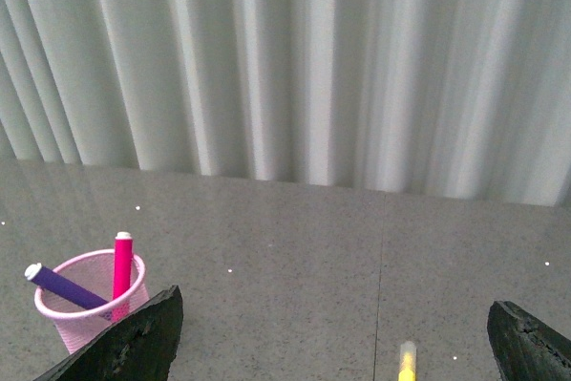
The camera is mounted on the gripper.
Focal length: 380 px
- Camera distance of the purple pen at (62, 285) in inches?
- 12.2 inches
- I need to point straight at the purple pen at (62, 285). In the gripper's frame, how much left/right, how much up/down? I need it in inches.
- 8.2 inches left and 5.2 inches down
